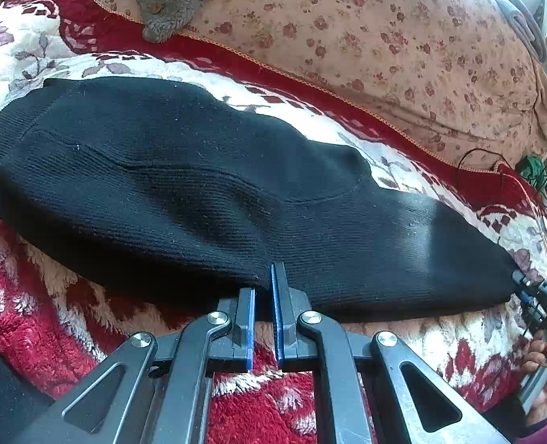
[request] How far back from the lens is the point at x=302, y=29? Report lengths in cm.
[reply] It's roughly 33.2 centimeters from the lens.
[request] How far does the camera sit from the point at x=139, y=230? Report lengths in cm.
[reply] About 9.7 centimeters.
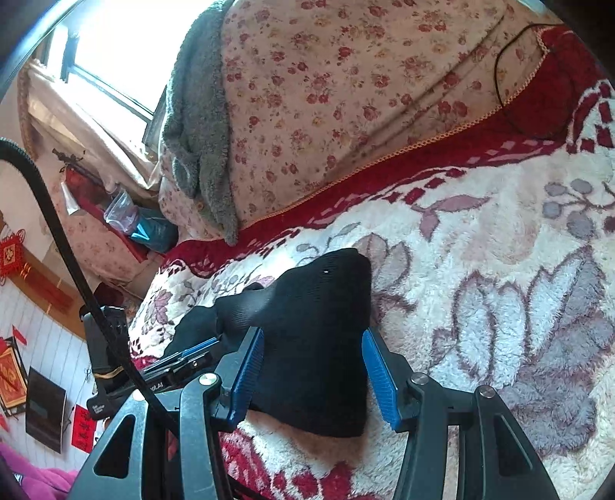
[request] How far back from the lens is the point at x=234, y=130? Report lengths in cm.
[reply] It's roughly 48.9 centimeters from the lens.
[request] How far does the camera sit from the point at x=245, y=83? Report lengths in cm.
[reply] About 38.8 centimeters.
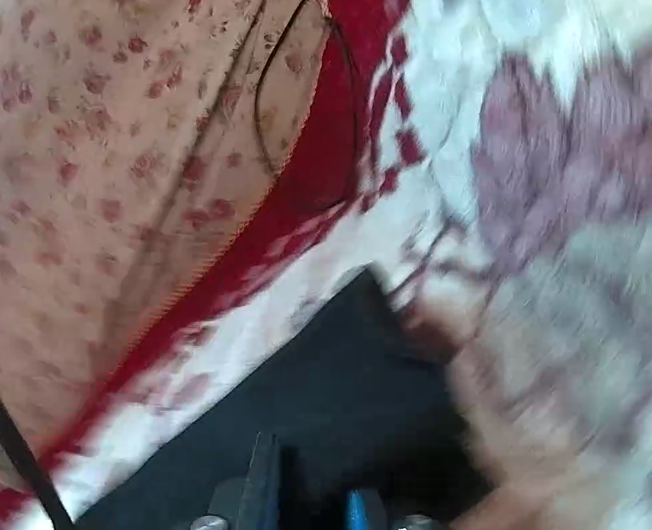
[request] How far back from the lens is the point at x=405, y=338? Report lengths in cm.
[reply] It's roughly 16.6 centimeters from the lens.
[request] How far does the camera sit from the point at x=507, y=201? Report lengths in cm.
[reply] About 15.1 centimeters.
